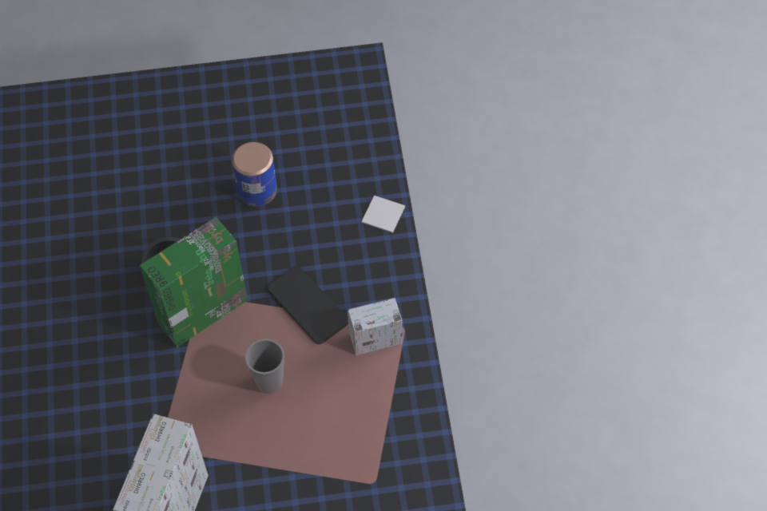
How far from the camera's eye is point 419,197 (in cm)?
334.9

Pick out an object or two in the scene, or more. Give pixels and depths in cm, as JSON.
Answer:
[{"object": "tile", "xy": [383, 214], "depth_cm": 258.4}, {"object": "box", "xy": [195, 281], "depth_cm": 232.9}]

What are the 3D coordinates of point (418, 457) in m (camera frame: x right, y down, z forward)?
(0.058, 0.339, 2.340)

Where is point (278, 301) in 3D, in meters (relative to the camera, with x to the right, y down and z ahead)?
(-0.188, 0.082, 2.488)

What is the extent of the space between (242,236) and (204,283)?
0.234 meters

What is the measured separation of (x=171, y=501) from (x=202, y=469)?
5.74 inches

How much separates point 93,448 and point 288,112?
76.4cm

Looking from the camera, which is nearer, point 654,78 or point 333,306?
point 333,306

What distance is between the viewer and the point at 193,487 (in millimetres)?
2252

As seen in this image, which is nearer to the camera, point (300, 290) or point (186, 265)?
point (186, 265)

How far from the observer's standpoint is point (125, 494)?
6.854 feet

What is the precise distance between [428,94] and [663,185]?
0.627 meters

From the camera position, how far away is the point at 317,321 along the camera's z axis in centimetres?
246.5

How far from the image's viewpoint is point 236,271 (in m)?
2.395

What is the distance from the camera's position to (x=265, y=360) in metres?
2.394

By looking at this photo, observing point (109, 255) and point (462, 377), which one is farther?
point (462, 377)

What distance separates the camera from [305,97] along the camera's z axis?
2.730 m

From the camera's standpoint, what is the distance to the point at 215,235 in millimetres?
2326
